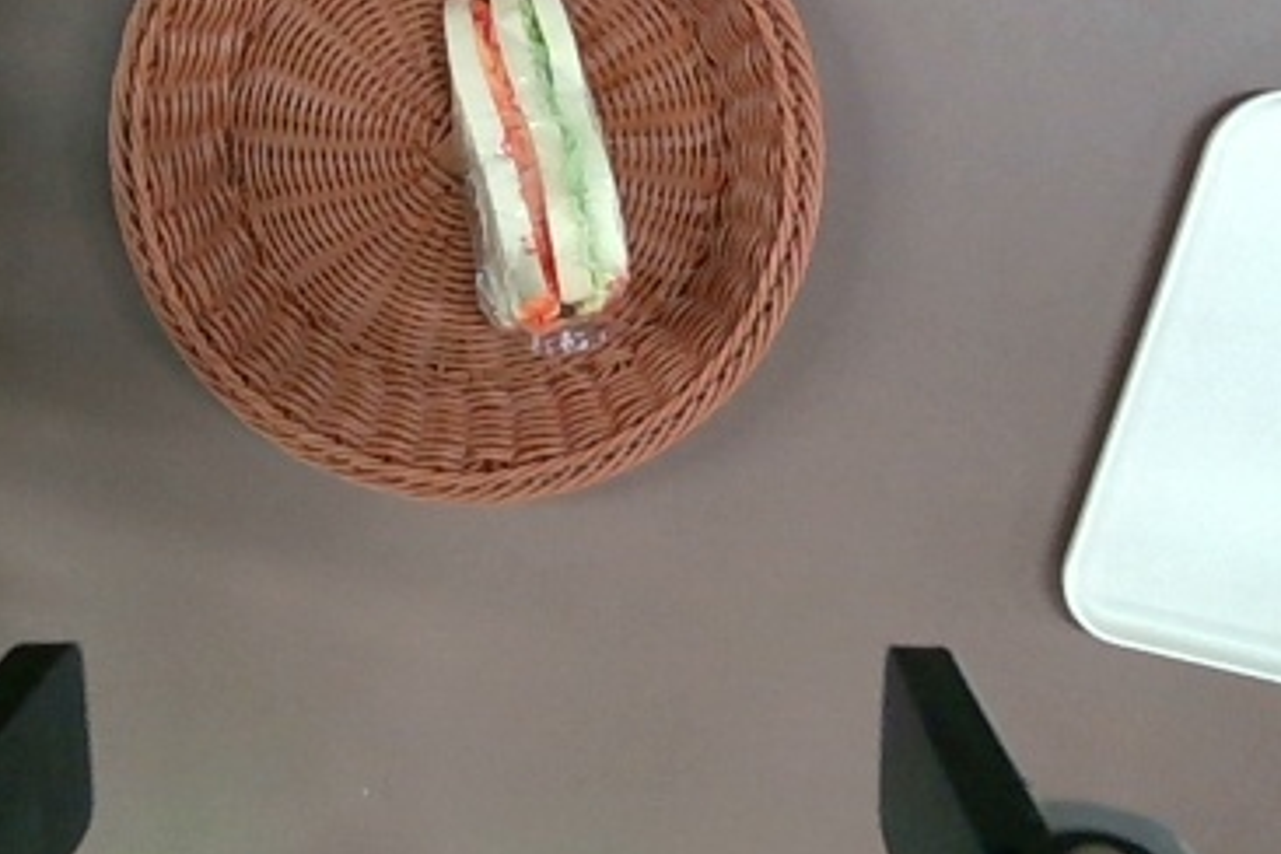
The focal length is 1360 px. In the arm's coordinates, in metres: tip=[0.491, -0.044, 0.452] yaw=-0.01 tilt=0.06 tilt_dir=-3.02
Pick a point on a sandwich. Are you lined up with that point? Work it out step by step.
Sandwich: at (544, 194)
Going straight down, the gripper lands at: (616, 207)
Error right in the image ≈ -0.027 m
Error up in the image ≈ 0.006 m
Image right, in the arm's axes = (cos(yaw), sin(yaw)) = (cos(-0.01), sin(-0.01)) = (1.000, -0.010)
Image up, in the arm's axes = (-sin(yaw), cos(yaw)) = (0.010, 1.000)
Move = error right × image right + error up × image up = -0.027 × (1.000, -0.010) + 0.006 × (0.010, 1.000) = (-0.027, 0.006) m
Goal = tip + move = (0.491, -0.044) + (-0.027, 0.006) = (0.464, -0.038) m
Distance to move = √((-0.027)² + 0.006²) = 0.028 m
Lined up (within 0.02 m)? 0.028 ≥ 0.02, so no
